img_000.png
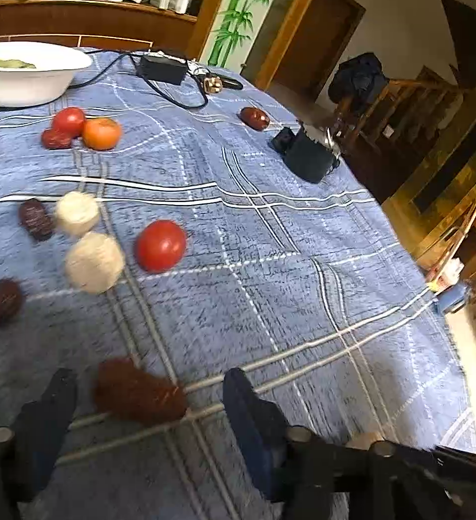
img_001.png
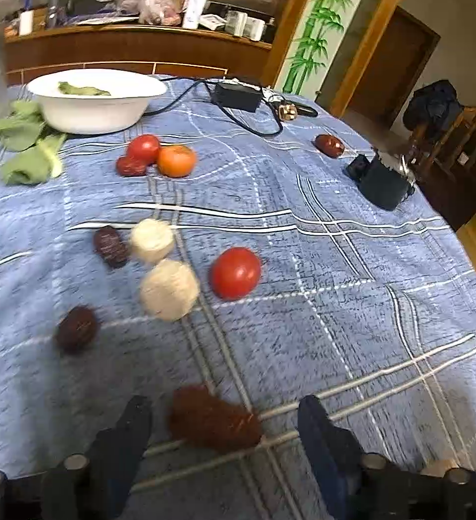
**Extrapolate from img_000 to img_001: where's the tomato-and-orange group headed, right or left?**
right

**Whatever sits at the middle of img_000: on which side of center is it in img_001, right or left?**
right

